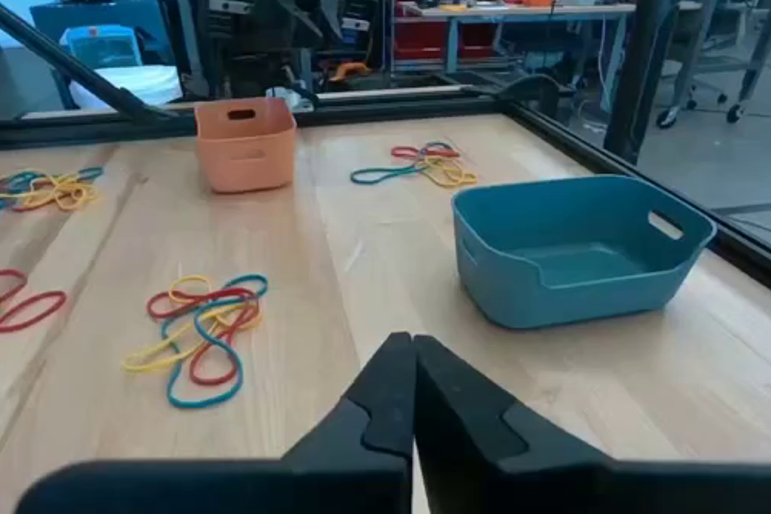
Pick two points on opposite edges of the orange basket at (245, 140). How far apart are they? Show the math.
Physical span ≈ 9.2 cm
Edges: (197, 146), (294, 142)
Span in pixels = √((294 − 197)² + (146 − 142)²) = 97 px
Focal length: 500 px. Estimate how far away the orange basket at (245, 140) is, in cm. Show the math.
Depth = focal length × physical span ÷ span in pixels = 500 × 9.2 ÷ 97 = 47.4 cm
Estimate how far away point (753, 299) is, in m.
0.345
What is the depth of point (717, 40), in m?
3.598
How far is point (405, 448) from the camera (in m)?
0.060
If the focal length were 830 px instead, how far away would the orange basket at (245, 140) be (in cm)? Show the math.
Depth = focal length × physical span ÷ span in pixels = 830 × 9.2 ÷ 97 = 78.7 cm
